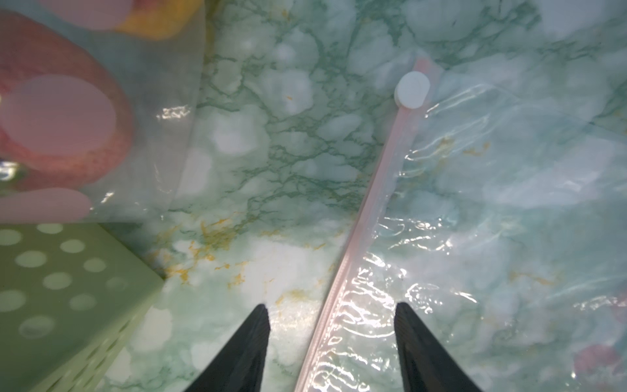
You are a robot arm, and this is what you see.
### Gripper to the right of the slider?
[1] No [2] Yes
[1] No

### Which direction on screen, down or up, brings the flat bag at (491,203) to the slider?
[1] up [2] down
[1] up

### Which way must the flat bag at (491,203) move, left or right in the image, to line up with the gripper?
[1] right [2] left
[2] left

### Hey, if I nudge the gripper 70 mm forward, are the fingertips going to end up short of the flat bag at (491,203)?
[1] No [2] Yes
[1] No

